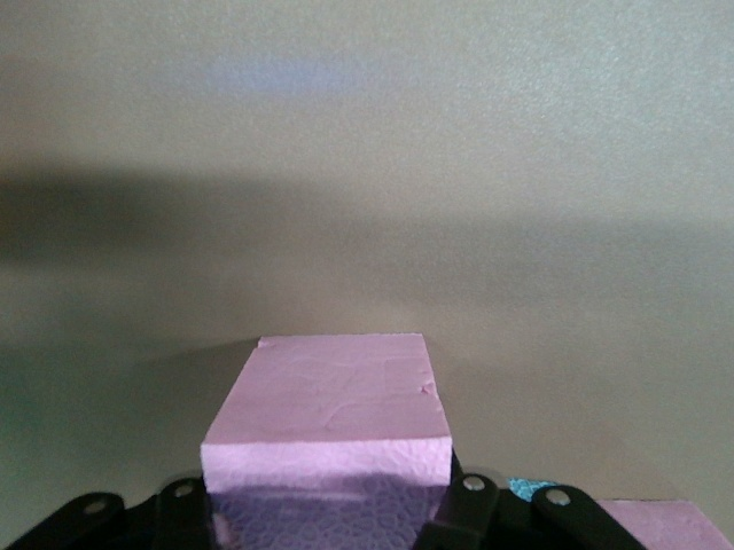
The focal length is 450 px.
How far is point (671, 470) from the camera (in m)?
0.182
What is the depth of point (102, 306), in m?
0.161
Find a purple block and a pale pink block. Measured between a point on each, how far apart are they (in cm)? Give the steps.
Purple block: at (327, 444), depth ~ 10.4 cm
Pale pink block: at (663, 524), depth ~ 17.6 cm
Gap across the image ~ 14.0 cm
Depth gap = 17.6 - 10.4 = 7.2 cm
Straight-line distance = sqrt(gap across the image**2 + depth gap**2) = sqrt(14.0**2 + 7.2**2) = 15.7 cm
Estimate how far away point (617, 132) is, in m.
0.143
